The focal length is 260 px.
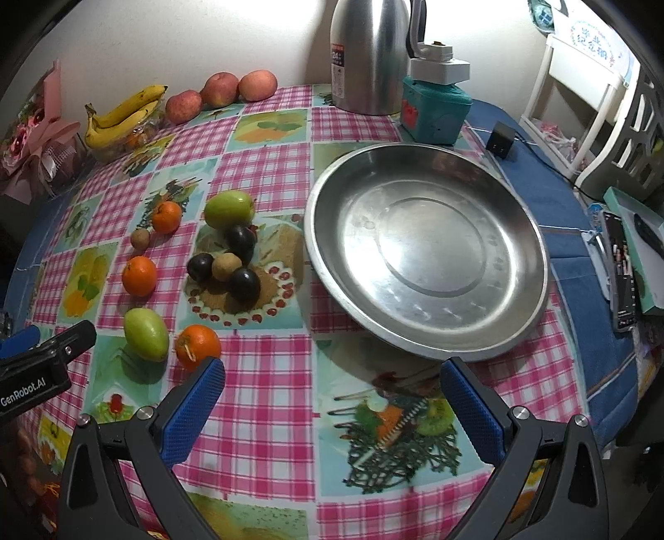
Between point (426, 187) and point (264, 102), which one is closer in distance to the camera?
point (426, 187)

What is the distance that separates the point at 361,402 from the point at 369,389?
1.1 centimetres

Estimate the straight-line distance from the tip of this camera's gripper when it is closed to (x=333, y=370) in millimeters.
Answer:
51

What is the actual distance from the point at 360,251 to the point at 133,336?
0.206 metres

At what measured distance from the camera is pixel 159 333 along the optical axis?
0.165 metres

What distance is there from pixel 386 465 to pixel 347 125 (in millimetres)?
394

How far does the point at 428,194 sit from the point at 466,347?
0.568 ft

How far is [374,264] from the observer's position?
8.48 inches

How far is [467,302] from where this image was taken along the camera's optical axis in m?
0.197

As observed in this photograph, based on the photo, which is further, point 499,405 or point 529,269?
point 529,269

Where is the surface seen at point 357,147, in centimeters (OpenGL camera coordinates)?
(3.5, 17.6, -29.1)

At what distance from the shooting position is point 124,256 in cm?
23.1

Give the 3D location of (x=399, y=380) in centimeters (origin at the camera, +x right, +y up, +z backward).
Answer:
(4.8, -6.7, -16.6)

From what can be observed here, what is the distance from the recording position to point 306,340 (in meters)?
0.189

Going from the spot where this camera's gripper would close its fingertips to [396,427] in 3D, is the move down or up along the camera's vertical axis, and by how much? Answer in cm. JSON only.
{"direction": "down", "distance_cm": 5.8}

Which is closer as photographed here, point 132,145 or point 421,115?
point 421,115

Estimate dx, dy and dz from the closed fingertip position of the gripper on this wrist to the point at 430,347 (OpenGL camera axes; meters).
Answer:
(0.062, -0.003, -0.020)

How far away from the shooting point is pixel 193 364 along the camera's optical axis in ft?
0.503

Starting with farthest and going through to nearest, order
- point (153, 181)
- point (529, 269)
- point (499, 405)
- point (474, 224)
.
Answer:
point (153, 181) > point (474, 224) > point (529, 269) > point (499, 405)

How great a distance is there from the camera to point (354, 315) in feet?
0.531

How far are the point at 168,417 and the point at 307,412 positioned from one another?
0.366 feet

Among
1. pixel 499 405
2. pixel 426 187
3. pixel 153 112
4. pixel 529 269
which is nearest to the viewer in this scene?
pixel 499 405

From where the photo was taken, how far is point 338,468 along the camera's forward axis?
5.25 inches

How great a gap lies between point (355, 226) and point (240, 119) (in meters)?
0.305

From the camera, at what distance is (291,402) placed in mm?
161

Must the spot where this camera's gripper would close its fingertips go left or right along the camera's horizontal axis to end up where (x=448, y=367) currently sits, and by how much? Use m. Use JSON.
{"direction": "right", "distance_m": 0.048}

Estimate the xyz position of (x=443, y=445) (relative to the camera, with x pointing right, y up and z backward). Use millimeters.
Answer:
(77, -109, -136)
